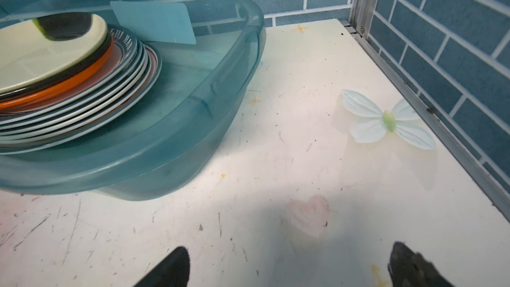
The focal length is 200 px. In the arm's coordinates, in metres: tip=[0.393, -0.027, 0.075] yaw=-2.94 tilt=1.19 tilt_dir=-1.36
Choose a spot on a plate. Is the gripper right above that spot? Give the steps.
Plate: pixel (50, 55)
Where the gripper would land: (286, 280)
Offset right in the image ≈ -0.238 m
Offset up in the image ≈ 0.177 m
Image right, in the arm's axes = (cos(yaw), sin(yaw)) = (cos(-2.94), sin(-2.94)) = (-0.980, -0.200)
Image up, in the arm's axes = (-sin(yaw), cos(yaw)) = (0.200, -0.980)
Move = offset right × image right + offset up × image up = -0.238 × (-0.980, -0.200) + 0.177 × (0.200, -0.980) = (0.269, -0.126) m
New position = tip + move = (0.393, -0.027) + (0.269, -0.126) = (0.662, -0.153) m
Distance to move = √(0.269² + (-0.126)²) = 0.297 m
Lined up (within 0.02 m)? 0.297 ≥ 0.02, so no
